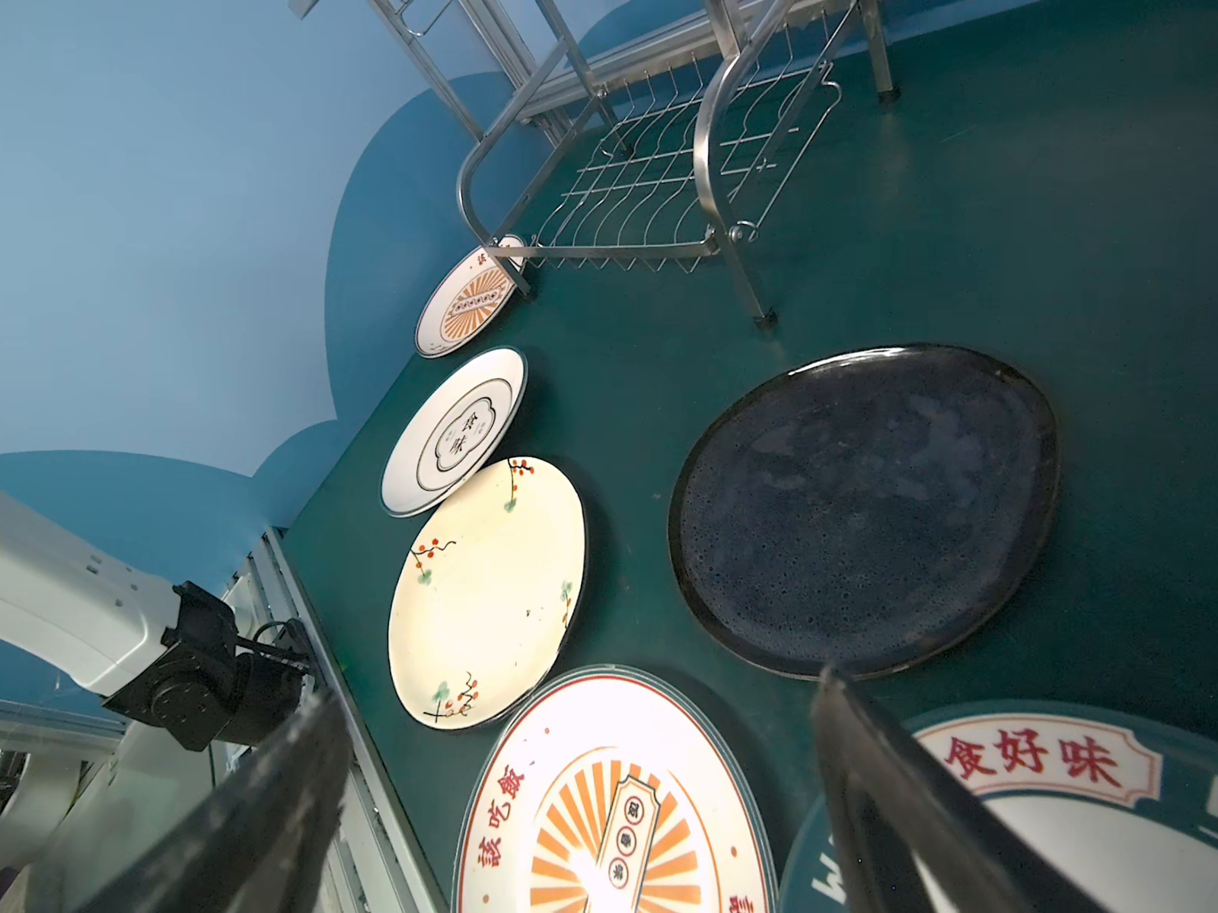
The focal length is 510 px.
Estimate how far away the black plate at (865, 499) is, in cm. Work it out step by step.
True span ~ 17.1 cm
Edge pixels: (848, 353), (882, 673)
Span in pixels = sqrt((882 - 848)**2 + (673 - 353)**2) = 322 px
Distance = focal length * true span / span in pixels = 510 * 17.1 / 322 = 27.1 cm
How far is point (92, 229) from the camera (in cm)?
54.9
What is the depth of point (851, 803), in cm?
8.3
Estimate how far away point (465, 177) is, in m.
0.540
